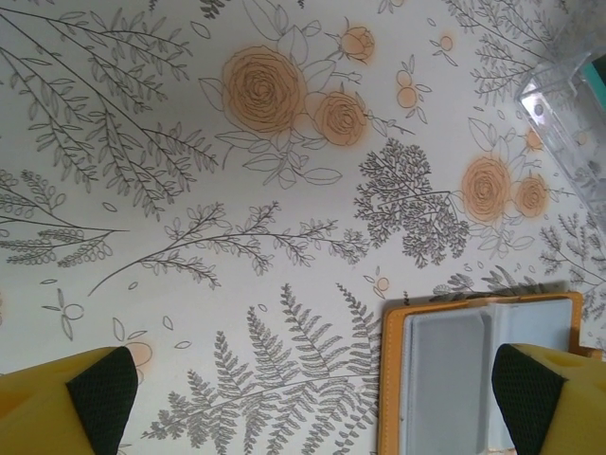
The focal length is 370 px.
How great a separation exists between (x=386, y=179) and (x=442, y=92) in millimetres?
63

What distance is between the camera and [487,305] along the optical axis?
8.87 inches

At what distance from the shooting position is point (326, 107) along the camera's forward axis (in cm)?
18.2

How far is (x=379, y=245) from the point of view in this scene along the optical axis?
19.9 centimetres

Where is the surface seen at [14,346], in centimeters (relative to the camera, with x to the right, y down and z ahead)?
(-11.2, 4.5, 14.0)

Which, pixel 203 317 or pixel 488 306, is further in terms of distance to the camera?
pixel 488 306

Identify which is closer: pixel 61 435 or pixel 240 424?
pixel 61 435

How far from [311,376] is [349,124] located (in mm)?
130

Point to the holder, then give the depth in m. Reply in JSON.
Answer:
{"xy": [473, 370], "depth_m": 0.218}

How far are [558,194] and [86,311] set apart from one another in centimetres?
28.8

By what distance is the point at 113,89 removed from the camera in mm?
147

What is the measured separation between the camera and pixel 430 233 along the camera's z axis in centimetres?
21.2

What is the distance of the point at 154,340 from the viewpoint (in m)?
0.159

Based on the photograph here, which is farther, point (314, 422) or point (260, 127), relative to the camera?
point (314, 422)

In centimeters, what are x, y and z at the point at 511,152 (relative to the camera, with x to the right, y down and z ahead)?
(13.1, -4.8, 23.2)

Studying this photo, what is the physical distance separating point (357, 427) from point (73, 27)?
229mm

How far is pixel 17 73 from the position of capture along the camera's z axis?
13.5 centimetres

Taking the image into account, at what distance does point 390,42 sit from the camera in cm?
19.3
